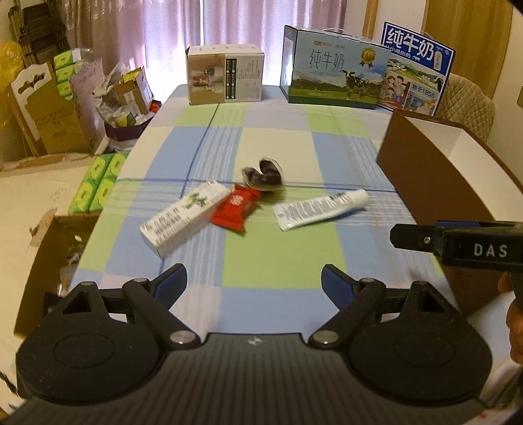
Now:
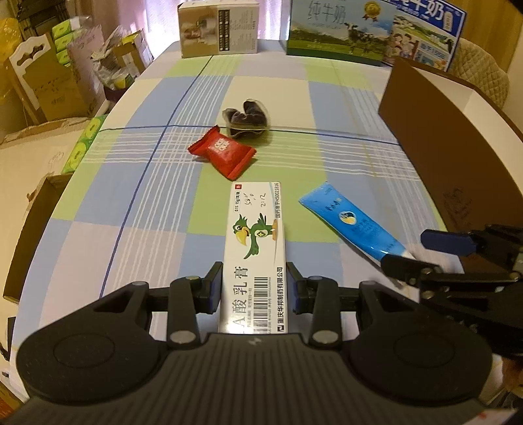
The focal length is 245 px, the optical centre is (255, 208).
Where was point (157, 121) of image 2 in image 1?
[175, 174]
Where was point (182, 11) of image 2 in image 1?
[191, 58]
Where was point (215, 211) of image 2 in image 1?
[244, 266]
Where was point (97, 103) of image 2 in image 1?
[97, 139]
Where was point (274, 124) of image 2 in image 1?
[286, 180]
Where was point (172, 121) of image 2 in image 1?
[191, 175]
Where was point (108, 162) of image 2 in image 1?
[132, 215]
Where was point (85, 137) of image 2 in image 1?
[91, 177]
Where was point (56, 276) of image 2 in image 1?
hidden
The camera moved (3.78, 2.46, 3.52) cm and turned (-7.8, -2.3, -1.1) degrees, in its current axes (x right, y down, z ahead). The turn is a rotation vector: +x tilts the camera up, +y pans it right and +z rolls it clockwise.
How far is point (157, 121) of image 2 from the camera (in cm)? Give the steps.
Match in image 1: (175, 174)
Lens distortion: too large to triangulate
Estimated depth ~ 33.1 cm
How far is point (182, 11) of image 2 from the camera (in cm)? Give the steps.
Match in image 1: (191, 58)
Lens distortion: too large to triangulate
Estimated depth ~ 38.0 cm
